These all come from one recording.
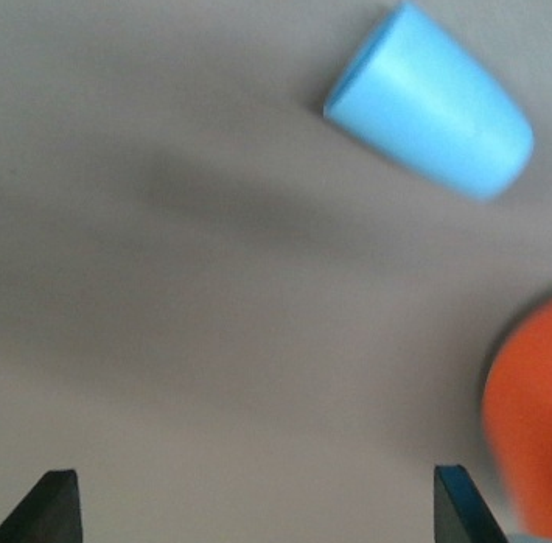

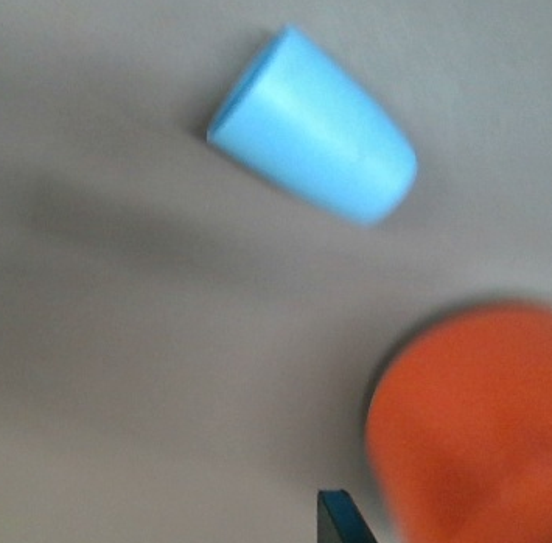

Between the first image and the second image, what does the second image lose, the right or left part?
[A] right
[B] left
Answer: B
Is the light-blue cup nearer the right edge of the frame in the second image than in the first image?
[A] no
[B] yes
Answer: A
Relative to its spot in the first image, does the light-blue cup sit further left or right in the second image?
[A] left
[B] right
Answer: A
